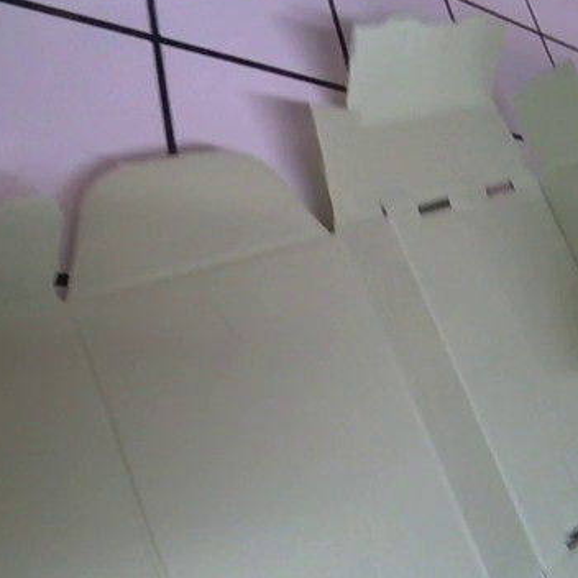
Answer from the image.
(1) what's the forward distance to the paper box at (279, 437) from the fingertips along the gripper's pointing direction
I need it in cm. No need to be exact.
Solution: 9
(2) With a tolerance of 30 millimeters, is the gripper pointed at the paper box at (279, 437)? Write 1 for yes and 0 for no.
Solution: 0
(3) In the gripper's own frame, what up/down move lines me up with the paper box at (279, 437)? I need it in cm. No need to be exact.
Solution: down: 6
